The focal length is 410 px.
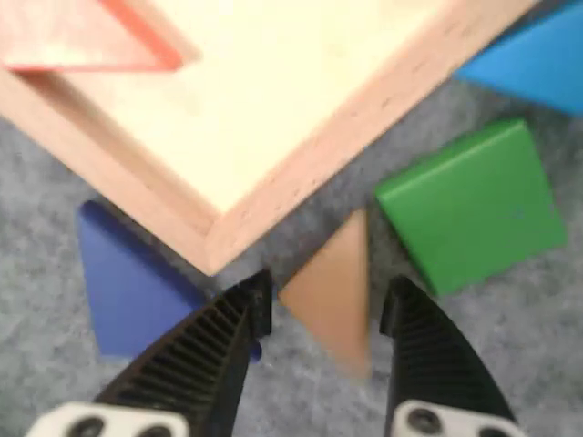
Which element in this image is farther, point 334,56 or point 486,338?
point 486,338

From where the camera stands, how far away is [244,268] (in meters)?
0.12

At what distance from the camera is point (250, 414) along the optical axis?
5.93 inches

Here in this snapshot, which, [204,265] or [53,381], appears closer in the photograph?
[204,265]

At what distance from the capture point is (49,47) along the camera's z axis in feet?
0.29

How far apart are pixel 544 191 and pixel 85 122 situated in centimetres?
10.6

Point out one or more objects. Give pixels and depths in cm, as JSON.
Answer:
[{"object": "green square", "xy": [473, 214], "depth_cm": 9.6}, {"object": "tan triangle", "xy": [332, 292], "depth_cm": 10.7}]

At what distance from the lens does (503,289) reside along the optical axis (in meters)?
0.12

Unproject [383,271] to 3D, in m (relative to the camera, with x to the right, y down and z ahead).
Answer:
(0.027, 0.017, 0.119)

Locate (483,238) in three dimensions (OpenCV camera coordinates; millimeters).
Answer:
(47, 6, 99)

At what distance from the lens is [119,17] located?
0.08 meters

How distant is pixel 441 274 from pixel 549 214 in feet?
0.09

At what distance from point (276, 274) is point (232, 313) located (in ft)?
0.07

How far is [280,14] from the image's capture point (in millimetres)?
87

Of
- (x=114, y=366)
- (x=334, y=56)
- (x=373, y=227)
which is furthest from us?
(x=114, y=366)

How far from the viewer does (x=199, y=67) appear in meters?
0.09

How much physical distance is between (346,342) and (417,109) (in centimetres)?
6.3

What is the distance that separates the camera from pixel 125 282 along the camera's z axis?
0.12 metres
